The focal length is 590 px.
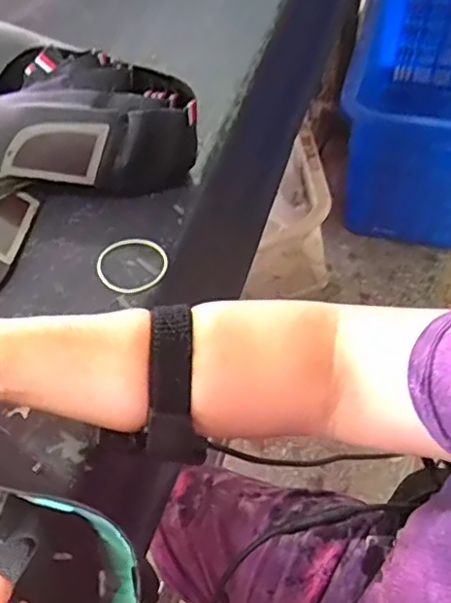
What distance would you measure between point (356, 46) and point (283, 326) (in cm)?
127.0

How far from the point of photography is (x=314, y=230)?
0.988 meters

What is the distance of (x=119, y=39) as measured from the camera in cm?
63.8

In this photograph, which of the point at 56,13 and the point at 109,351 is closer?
the point at 109,351

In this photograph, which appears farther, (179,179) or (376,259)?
(376,259)

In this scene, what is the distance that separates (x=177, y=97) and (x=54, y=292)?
16.7cm

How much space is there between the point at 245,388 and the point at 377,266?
42.65 inches

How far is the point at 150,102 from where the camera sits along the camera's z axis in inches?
17.94

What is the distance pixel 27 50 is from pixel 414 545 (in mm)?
461

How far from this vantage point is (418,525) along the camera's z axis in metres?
0.269

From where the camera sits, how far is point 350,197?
1.404m

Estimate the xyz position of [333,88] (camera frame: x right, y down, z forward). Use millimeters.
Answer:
(254, -491, 1492)

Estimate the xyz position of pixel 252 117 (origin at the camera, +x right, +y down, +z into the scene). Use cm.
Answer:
(3.8, -25.5, 88.8)

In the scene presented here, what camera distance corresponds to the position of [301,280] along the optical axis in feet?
3.515

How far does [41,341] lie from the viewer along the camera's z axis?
288 millimetres

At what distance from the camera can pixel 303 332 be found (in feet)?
0.985

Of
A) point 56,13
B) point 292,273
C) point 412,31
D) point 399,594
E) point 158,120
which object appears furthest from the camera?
point 412,31

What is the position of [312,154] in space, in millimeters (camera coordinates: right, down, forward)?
(146, -239, 1043)

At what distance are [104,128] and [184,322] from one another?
0.695ft

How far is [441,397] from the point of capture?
25.2 centimetres

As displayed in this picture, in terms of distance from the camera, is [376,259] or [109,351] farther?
[376,259]

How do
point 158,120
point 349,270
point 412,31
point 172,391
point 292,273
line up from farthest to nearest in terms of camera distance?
point 412,31, point 349,270, point 292,273, point 158,120, point 172,391

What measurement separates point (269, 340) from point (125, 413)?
8.3 centimetres
